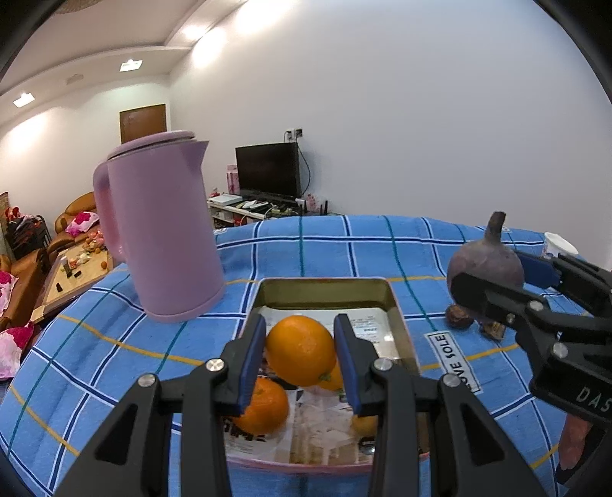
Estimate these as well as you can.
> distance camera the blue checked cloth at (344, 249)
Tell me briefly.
36.5 centimetres.
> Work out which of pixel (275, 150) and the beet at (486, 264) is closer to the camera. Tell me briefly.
It's the beet at (486, 264).
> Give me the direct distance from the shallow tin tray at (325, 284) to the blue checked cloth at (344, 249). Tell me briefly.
Looks like 11.7 centimetres.
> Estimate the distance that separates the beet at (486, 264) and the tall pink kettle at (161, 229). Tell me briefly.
My estimate is 28.0 centimetres.
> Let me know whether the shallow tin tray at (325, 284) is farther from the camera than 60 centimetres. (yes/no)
no
